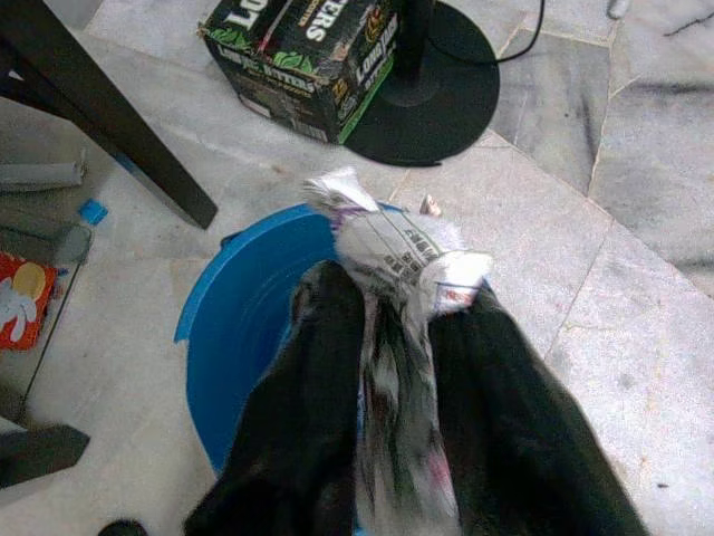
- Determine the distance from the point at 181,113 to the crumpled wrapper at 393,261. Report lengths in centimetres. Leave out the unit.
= 69.9
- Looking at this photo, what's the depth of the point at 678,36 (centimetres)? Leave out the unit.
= 71.6
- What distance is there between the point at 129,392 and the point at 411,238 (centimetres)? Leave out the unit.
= 62.5
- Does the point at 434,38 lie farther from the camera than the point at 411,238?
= Yes.
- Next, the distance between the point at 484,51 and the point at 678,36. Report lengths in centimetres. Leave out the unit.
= 31.9
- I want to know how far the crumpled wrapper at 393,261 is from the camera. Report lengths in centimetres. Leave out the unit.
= 7.8
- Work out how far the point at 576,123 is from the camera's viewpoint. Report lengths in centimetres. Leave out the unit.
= 68.4
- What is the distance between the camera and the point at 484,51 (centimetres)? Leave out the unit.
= 68.7
